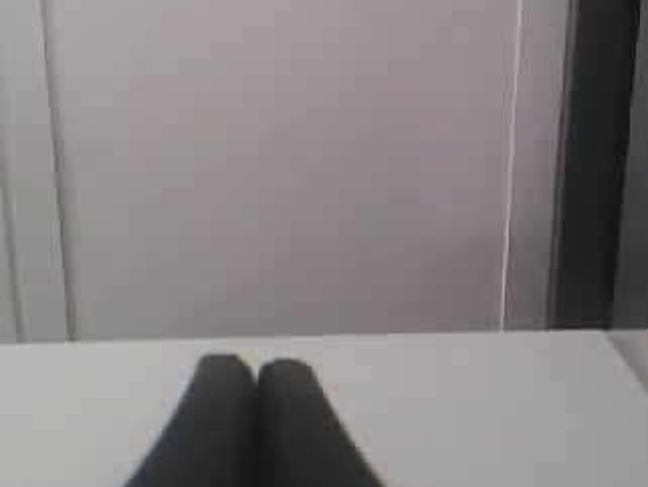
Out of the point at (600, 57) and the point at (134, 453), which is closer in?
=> The point at (134, 453).
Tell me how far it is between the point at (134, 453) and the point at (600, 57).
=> 26.8in.
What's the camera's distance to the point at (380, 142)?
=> 45.4in.
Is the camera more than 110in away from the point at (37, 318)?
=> No.
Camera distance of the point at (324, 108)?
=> 44.8in.
